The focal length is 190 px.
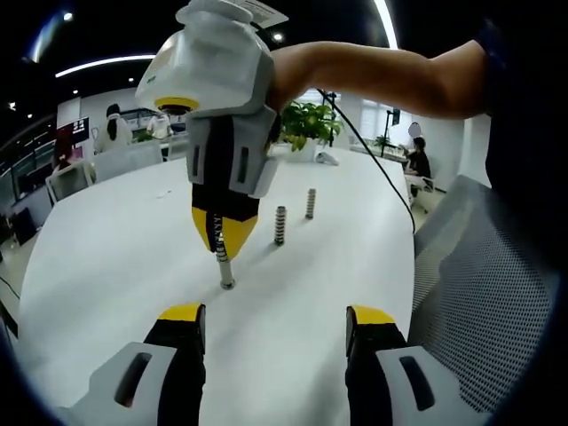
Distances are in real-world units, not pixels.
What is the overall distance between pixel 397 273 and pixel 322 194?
0.31 metres

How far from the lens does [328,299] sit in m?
0.19

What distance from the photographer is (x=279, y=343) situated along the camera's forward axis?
0.461 ft

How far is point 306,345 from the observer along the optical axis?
140mm

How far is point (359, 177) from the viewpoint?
0.71 meters

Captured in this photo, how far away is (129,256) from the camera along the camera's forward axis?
0.709 ft

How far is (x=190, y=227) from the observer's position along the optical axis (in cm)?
30.6

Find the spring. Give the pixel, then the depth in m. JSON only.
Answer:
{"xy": [219, 251], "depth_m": 0.170}

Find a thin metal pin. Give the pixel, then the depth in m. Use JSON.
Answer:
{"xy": [226, 282], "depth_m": 0.192}

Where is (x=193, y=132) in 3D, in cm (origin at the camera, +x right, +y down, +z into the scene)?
(-7.3, -7.4, 13.5)

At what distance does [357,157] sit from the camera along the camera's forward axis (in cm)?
133.0

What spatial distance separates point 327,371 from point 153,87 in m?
0.23

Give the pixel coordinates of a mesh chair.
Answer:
(488, 292)

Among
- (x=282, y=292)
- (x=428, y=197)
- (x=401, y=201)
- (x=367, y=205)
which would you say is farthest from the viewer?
(x=428, y=197)

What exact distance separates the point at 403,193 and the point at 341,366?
63.8cm

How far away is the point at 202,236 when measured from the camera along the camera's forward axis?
0.546 ft

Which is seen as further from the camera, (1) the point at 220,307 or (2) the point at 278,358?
(1) the point at 220,307

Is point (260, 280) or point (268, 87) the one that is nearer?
point (268, 87)

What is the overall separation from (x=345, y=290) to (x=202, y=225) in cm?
17.1

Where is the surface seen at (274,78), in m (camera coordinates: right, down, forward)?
(-0.004, -0.103, 0.109)
